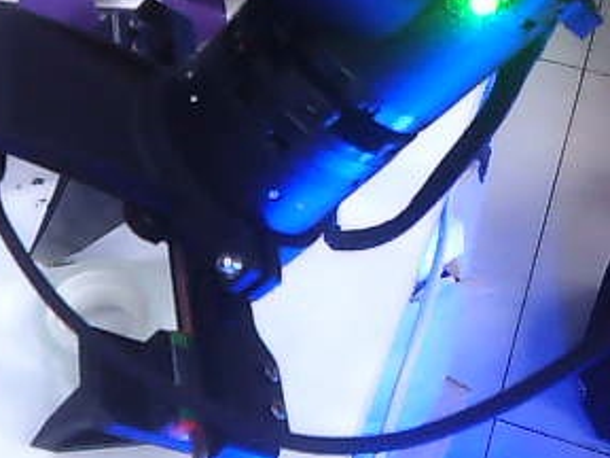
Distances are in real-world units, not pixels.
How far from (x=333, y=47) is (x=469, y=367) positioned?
105.6cm

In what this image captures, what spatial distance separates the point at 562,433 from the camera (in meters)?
1.190

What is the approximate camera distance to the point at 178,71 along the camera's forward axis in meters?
0.261

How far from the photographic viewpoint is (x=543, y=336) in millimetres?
1275

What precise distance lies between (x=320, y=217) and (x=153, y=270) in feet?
0.389

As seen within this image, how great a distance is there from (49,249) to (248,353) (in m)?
0.124

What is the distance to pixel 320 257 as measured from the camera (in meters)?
0.370

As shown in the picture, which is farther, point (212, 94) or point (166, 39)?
point (166, 39)

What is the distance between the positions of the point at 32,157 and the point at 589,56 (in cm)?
147.0

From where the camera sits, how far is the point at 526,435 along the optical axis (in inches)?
46.66

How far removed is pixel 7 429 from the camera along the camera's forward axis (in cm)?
31.7

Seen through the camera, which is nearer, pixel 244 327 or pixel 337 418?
pixel 244 327

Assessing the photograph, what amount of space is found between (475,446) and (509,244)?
12.23 inches

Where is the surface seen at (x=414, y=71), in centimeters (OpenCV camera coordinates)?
(2.4, -3.5, 22.4)

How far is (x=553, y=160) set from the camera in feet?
4.777

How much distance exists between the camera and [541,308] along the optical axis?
1.301 m

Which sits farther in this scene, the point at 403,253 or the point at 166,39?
the point at 403,253

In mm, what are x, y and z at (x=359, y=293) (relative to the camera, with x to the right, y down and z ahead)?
(20, 24, 361)

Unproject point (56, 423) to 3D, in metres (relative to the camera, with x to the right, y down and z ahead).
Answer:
(-0.080, 0.063, 0.302)

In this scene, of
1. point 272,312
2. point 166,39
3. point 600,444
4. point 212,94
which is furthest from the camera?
point 600,444

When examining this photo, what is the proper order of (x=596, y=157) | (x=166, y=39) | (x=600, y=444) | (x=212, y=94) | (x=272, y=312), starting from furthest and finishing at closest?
(x=596, y=157) → (x=600, y=444) → (x=272, y=312) → (x=166, y=39) → (x=212, y=94)

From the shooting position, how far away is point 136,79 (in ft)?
0.836

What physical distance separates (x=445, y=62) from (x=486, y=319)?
1090 mm
